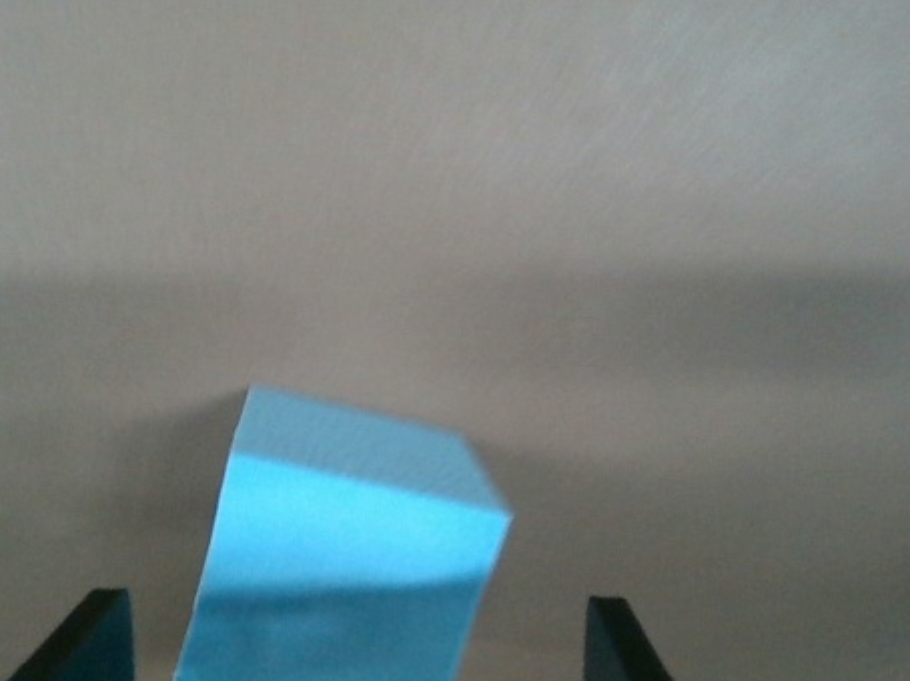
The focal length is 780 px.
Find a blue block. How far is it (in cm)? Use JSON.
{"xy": [359, 529], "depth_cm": 15.2}
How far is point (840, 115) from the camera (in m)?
0.204
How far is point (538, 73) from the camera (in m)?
0.194
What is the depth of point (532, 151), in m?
0.197
